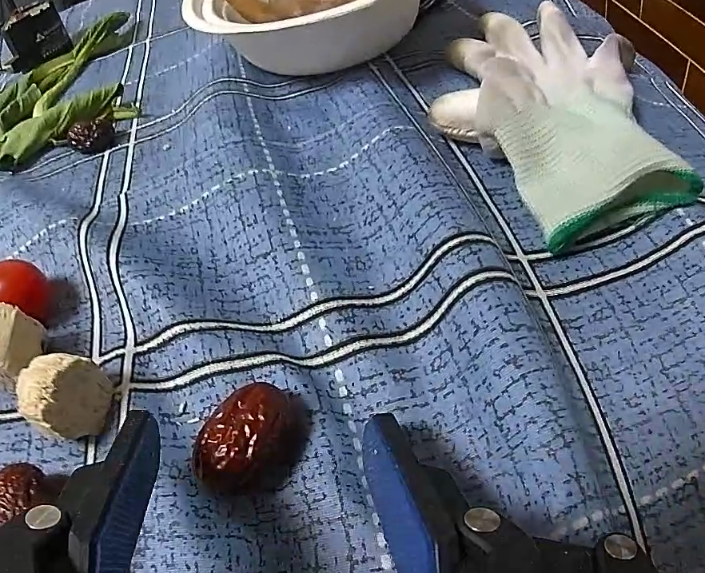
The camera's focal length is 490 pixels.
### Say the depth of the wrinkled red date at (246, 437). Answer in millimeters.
117

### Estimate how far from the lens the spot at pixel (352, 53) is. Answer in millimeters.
230

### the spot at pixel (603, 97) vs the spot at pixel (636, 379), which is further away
spot at pixel (603, 97)

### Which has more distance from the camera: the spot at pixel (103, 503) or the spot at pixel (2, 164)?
spot at pixel (2, 164)

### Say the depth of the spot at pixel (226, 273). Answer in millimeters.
171

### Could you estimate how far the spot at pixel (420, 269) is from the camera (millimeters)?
157

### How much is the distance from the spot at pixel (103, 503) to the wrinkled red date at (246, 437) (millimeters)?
46

